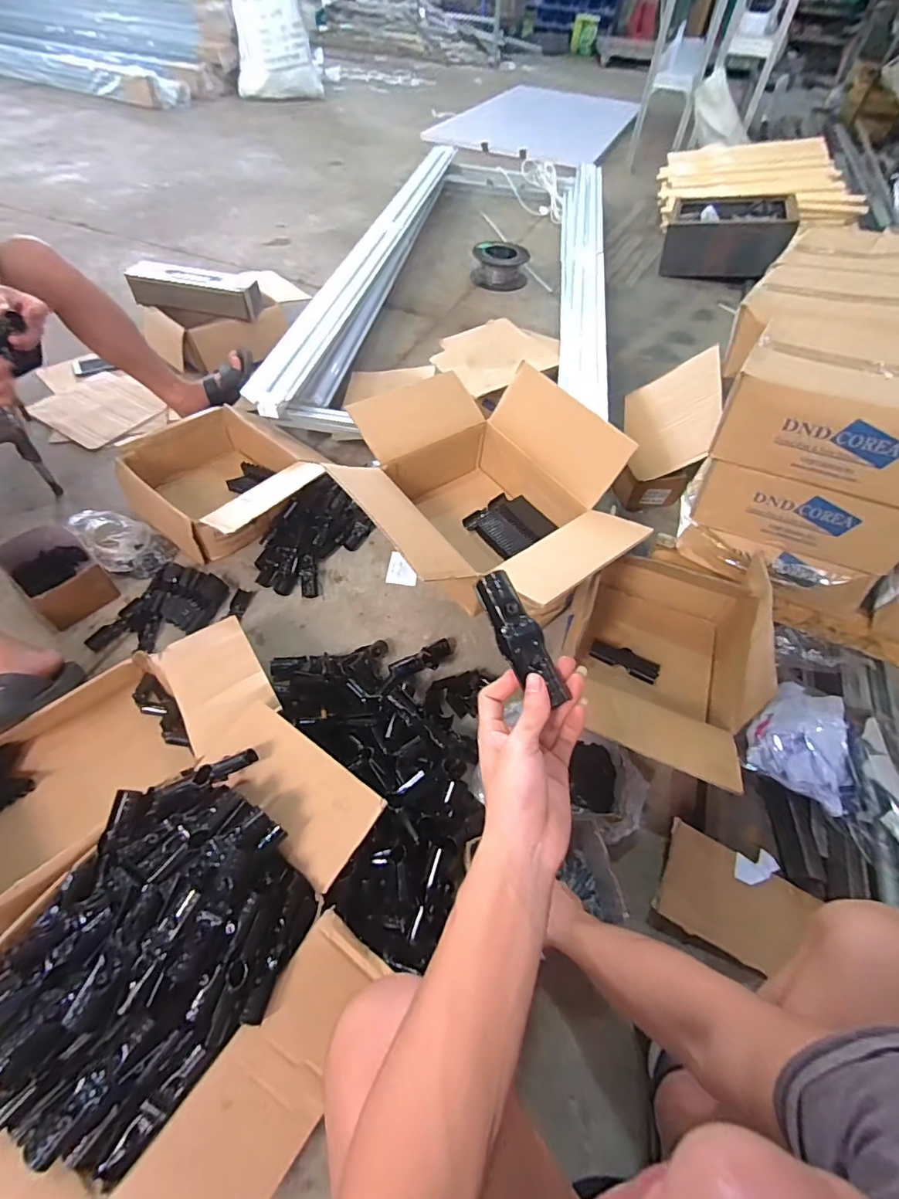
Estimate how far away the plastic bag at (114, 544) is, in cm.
114.3
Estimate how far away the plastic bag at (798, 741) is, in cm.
86.7
